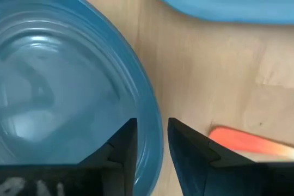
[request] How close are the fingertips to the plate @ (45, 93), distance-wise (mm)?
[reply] 133 millimeters
